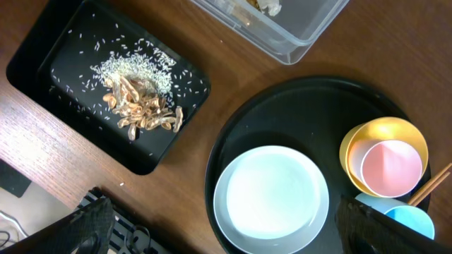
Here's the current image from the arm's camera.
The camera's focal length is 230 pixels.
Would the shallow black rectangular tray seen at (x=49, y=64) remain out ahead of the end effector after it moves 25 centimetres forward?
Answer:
yes
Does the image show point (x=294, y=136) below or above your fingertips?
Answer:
above
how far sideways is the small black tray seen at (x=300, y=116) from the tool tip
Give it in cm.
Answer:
12.2 centimetres right
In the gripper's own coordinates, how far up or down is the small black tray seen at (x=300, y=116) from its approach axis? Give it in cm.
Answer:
8.0 centimetres down
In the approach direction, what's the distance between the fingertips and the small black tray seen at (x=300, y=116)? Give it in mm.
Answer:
roughly 281 millimetres
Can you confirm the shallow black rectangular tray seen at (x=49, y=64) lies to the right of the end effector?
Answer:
no
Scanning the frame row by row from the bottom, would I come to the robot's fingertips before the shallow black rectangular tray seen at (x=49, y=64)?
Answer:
yes
